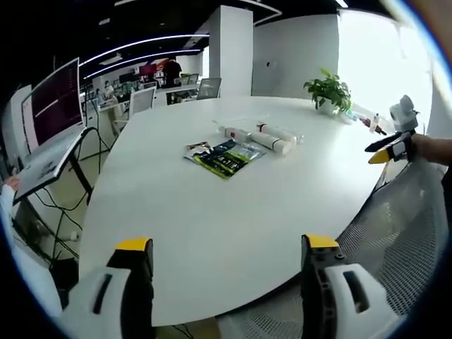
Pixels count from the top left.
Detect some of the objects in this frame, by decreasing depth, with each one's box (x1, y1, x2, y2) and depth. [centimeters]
gray mesh chair: [179, 76, 190, 85], 314.0 cm
gray mesh chair: [188, 73, 199, 85], 313.4 cm
gray mesh chair: [196, 78, 222, 100], 202.6 cm
gray mesh chair: [112, 87, 156, 136], 140.5 cm
green potted plant: [304, 69, 352, 114], 77.0 cm
white plastic bottle: [218, 126, 251, 143], 44.5 cm
white plastic bottle: [257, 123, 298, 144], 43.9 cm
white plastic bottle: [251, 132, 294, 155], 38.6 cm
black green snack packet: [193, 140, 265, 179], 36.7 cm

